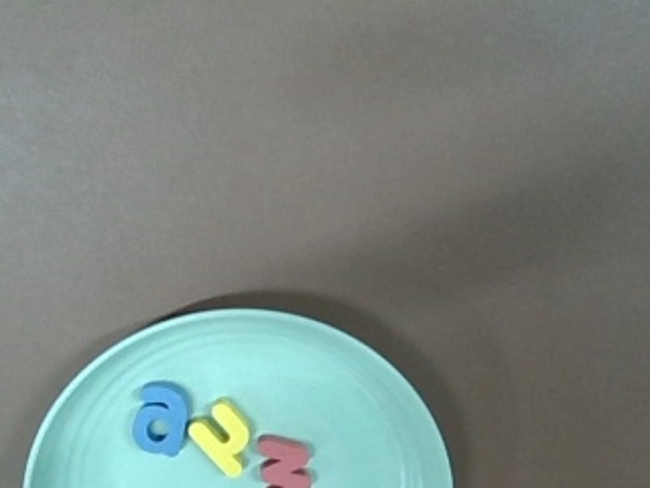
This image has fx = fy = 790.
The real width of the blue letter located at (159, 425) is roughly 22 millimeters.
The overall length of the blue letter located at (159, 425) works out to 33 millimeters.
